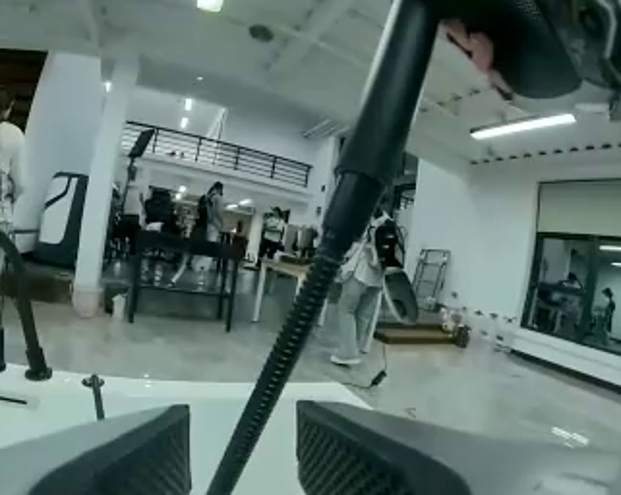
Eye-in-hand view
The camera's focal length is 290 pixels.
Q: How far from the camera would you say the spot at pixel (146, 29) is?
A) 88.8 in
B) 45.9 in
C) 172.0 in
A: A) 88.8 in
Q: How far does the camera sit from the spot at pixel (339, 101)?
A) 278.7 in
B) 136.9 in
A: B) 136.9 in
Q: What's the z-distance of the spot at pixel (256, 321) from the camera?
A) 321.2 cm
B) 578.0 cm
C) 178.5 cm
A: A) 321.2 cm
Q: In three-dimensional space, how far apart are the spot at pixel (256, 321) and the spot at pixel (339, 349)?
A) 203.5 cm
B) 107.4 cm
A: B) 107.4 cm
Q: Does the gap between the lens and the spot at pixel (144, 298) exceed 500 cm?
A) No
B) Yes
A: A) No
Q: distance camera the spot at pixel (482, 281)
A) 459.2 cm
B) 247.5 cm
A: A) 459.2 cm
